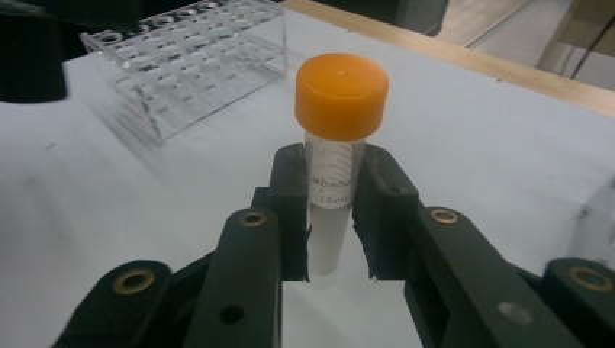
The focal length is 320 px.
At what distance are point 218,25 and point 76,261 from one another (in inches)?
8.04

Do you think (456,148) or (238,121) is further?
(238,121)

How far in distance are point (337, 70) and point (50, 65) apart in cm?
14.7

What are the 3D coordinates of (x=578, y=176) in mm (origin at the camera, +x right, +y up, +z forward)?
(210, -2, 243)

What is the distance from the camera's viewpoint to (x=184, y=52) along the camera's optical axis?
251 millimetres

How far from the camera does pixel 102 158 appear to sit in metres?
0.259

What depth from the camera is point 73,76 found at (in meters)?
0.352

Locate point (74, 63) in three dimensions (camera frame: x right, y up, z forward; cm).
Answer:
(-27.7, 13.2, 37.3)

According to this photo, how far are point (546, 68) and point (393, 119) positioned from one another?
55.35 inches

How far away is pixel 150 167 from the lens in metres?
0.251

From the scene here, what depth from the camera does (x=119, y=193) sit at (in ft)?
0.766

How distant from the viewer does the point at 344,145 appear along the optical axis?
0.067m

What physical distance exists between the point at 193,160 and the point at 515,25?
104.52 inches

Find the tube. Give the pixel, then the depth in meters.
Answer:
[334,167], 0.073 meters

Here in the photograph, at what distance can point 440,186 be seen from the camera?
9.33 inches

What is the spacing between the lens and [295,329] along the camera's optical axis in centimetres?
16.8

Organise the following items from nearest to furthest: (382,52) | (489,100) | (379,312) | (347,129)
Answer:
(347,129) < (379,312) < (489,100) < (382,52)

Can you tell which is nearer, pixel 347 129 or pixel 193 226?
pixel 347 129
